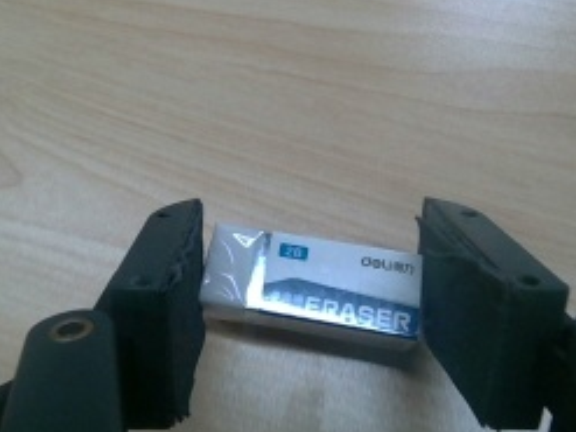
* **depth reading for pixel [264, 309] (cm):** 8.4
* **depth reading for pixel [290, 54] (cm):** 14.4
* **depth reading for pixel [469, 138] (cm):** 13.2
* **depth reading for pixel [106, 244] (cm):** 12.0
